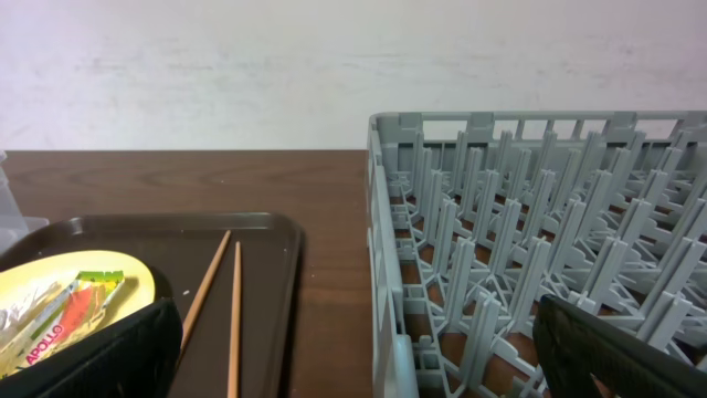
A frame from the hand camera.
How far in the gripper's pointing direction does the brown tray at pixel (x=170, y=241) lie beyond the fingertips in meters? Around 0.265 m forward.
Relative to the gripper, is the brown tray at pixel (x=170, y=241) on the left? yes
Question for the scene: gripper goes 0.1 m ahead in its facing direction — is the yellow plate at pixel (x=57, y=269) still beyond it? yes
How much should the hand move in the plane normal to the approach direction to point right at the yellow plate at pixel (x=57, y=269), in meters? You'd move 0.280 m left and 0.132 m down.
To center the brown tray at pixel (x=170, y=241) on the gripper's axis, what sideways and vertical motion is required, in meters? It's 0.200 m left and 0.137 m down.
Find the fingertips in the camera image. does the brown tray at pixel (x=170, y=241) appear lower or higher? In the camera image, the brown tray at pixel (x=170, y=241) appears higher than the fingertips.
